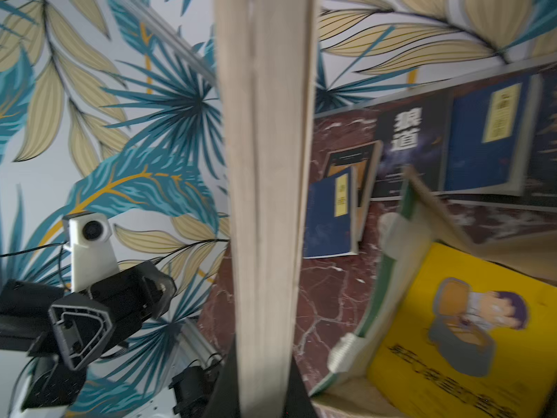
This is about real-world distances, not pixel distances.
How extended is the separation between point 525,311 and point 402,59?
0.480 m

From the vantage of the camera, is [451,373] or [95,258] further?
[451,373]

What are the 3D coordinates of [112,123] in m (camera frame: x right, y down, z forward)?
(-0.446, -0.214, 0.587)

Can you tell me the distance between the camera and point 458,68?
1.692ft

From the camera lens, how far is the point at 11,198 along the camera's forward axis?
467 millimetres

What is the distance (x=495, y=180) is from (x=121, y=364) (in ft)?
3.160

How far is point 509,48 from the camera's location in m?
0.458

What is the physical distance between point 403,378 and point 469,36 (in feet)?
1.812

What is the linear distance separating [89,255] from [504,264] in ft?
1.623

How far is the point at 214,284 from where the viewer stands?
771 millimetres

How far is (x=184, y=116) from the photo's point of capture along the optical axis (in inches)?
28.54

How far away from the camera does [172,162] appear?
71.2 centimetres

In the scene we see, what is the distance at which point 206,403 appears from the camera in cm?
6.0

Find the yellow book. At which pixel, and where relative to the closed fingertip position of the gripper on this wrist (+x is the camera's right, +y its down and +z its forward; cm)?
(472,325), offset (24.2, 8.3, 21.4)

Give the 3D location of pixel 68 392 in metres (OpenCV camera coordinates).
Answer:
(-0.271, 0.220, 0.282)

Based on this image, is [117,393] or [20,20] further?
[117,393]

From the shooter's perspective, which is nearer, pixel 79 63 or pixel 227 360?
pixel 227 360

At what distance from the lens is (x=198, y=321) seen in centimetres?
75.5
